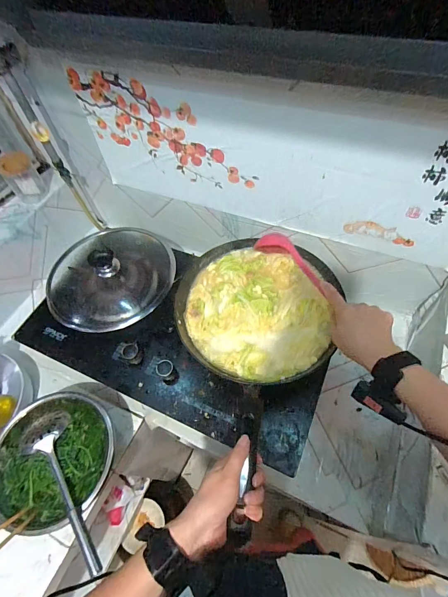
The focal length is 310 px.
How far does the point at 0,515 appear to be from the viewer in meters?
0.562

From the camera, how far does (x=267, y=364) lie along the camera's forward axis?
538mm

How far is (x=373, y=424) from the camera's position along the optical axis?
65.1 cm

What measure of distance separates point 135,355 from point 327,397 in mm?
438

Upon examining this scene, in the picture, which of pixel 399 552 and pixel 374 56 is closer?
pixel 374 56

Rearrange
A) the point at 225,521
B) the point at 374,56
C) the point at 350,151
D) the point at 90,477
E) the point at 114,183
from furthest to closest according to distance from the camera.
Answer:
1. the point at 114,183
2. the point at 90,477
3. the point at 350,151
4. the point at 374,56
5. the point at 225,521

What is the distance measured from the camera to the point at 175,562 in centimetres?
33.2

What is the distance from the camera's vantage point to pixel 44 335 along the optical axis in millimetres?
740

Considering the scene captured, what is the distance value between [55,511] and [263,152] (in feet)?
2.507

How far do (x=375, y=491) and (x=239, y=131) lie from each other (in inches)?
28.92

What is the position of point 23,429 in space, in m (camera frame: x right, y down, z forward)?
(-0.403, 0.264, 0.630)

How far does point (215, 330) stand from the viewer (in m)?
0.573

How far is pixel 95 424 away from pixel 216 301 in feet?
1.154

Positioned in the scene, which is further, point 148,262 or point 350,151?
point 148,262

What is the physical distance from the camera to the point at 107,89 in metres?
0.624

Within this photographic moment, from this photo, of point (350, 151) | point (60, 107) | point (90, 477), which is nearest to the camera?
point (350, 151)

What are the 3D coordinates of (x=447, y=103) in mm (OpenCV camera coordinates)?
(296, -258, 415)

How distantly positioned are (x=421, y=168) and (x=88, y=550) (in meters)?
0.830

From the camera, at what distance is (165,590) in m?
0.320

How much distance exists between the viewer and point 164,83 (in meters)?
0.572

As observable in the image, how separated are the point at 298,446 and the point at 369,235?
44.1cm

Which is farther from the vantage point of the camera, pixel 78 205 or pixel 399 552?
pixel 78 205

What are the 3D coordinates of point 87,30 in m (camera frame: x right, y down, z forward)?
(-0.236, -0.463, 0.543)
